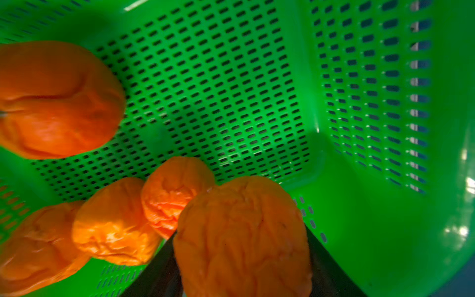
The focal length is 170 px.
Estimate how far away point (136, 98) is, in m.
0.151
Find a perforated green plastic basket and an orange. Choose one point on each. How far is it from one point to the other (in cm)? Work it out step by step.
Perforated green plastic basket: pixel (317, 95), depth ≈ 14.8 cm
Orange: pixel (241, 244), depth ≈ 6.4 cm
Gap across the image ≈ 10.1 cm
Depth gap = 14.8 - 6.4 = 8.4 cm
Total distance = sqrt(gap across the image^2 + depth gap^2) = sqrt(10.1^2 + 8.4^2) = 13.1 cm
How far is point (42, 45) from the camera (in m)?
0.099
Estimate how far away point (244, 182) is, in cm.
7.9
